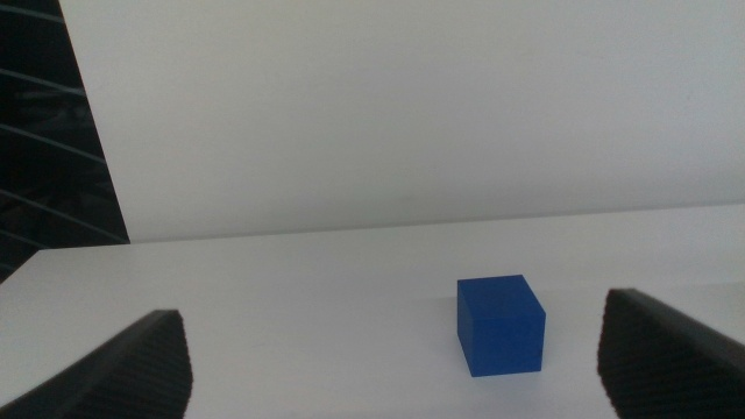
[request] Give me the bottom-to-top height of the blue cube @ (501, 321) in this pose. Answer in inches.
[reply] About 2.1 in.
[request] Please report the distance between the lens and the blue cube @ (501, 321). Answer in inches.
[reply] About 14.0 in.
